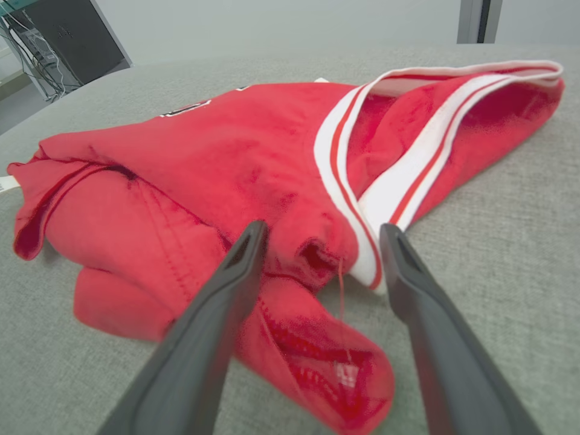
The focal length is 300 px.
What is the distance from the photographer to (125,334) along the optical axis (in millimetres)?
133

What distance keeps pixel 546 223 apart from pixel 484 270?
37 millimetres

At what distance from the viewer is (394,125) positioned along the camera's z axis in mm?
148

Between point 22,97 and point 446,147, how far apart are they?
2.584 m

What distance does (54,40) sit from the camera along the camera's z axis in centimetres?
148.8

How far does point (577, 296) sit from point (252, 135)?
0.500 ft

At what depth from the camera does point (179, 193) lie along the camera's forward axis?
0.148 meters

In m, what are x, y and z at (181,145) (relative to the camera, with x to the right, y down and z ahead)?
(-0.057, -0.038, 0.165)

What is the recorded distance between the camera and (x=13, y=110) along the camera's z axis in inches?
73.84

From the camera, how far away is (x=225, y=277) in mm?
84

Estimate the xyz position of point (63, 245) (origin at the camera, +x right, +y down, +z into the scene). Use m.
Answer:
(-0.116, 0.014, 0.164)

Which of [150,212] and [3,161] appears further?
[3,161]

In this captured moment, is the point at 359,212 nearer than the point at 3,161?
Yes

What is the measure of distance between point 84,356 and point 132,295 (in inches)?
1.45

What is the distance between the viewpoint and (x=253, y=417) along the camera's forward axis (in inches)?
4.00

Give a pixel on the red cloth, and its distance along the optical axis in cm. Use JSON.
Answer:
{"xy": [231, 176], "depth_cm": 14.6}

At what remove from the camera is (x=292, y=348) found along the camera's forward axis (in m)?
0.102

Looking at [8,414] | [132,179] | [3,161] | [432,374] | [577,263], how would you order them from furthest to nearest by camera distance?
[3,161] → [132,179] → [8,414] → [577,263] → [432,374]
